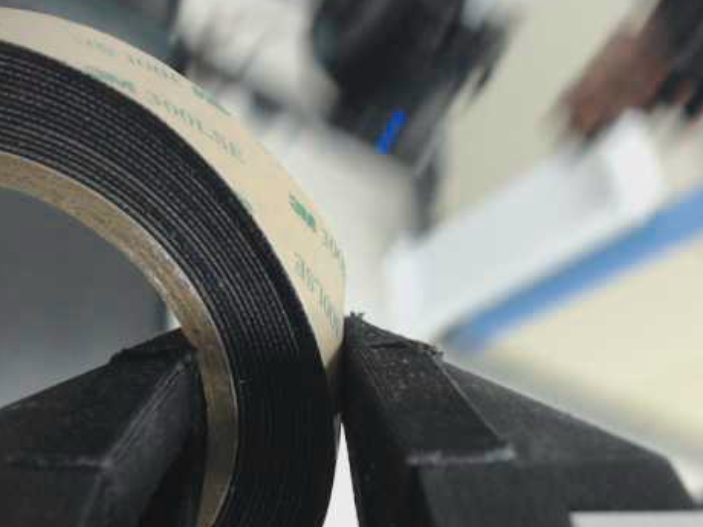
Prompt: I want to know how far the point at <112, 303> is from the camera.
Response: 55.1 centimeters

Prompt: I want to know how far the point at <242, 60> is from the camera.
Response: 74.4 centimeters

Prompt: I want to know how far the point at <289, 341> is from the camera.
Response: 12.9 centimeters

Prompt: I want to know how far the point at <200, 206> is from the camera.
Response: 12.3 centimeters

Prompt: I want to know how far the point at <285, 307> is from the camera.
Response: 12.7 centimeters

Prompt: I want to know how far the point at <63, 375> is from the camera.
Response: 50.4 centimeters

